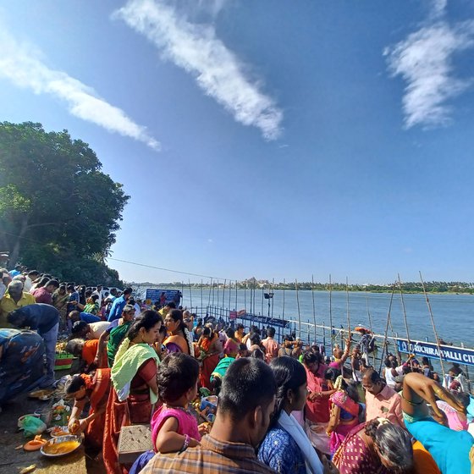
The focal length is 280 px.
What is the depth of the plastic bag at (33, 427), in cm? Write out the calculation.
Edges: (17, 426), (46, 426)
True size ≈ 35.5 cm
Apparent size = 46 − 17 = 29 px
Depth = focal length × true size / apparent size = 280 × 35.5 / 29 = 342.8 cm
